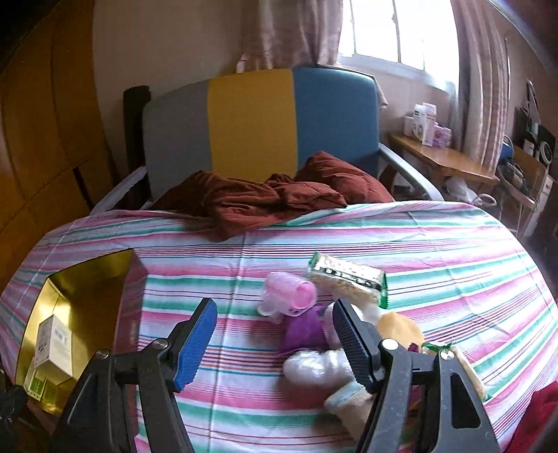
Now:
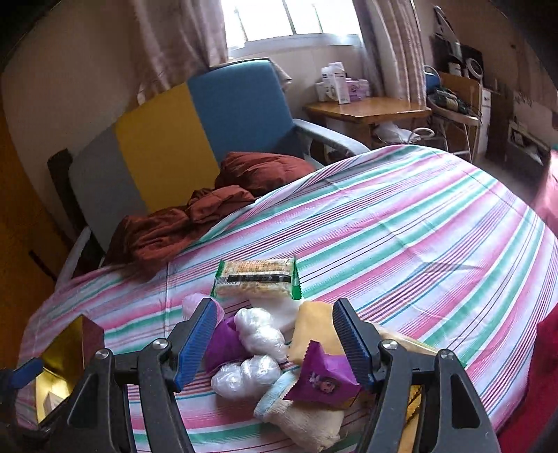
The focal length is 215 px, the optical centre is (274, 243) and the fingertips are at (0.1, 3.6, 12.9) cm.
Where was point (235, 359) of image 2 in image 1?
[314, 347]
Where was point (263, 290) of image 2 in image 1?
[356, 290]
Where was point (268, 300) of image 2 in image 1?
[355, 300]
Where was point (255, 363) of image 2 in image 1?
[342, 355]
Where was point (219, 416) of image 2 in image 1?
[277, 400]
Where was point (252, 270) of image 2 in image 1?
[347, 270]
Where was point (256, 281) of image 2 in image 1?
[352, 280]
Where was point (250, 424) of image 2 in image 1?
[308, 414]
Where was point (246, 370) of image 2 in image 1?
[332, 360]
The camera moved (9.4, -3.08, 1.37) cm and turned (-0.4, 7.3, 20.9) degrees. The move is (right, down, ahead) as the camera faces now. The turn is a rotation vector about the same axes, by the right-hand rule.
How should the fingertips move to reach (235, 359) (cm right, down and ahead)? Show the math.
In image 1: (314, 347)
Lens distortion: too large to triangulate
Depth by eye: about 19.9 cm
Right of the camera: about -4.0 cm
Down from the camera: about 12.1 cm
Offset = (right, down, depth) - fingertips = (-4.0, 12.1, 19.9) - (0.1, 3.6, 12.9) = (-4.1, 8.5, 7.0) cm
Between the fingers? no
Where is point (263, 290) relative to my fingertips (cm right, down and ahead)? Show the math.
In image 1: (356, 290)
Lens distortion: too large to triangulate
Depth by eye: about 23.7 cm
Right of the camera = (x - centre x) * depth / focal length = (263 - 274) * 23.7 / 215 = -1.2 cm
Down from the camera = (y - centre y) * depth / focal length = (290 - 243) * 23.7 / 215 = 5.2 cm
Offset = (right, down, depth) - fingertips = (-1.2, 5.2, 23.7) - (0.1, 3.6, 12.9) = (-1.3, 1.6, 10.8) cm
Between the fingers? no
